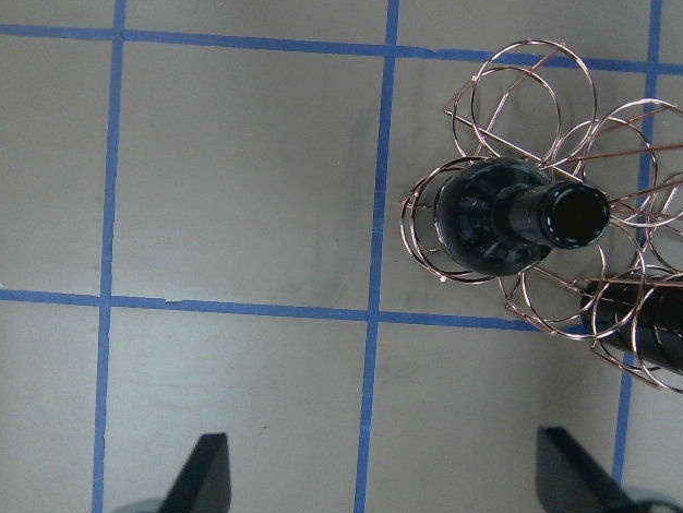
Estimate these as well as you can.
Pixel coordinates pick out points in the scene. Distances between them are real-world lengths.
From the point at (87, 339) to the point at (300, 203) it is two hundred thirty-two millimetres.
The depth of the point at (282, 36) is four hundred forty-six millimetres.
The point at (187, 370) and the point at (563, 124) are four hundred eight millimetres apart.
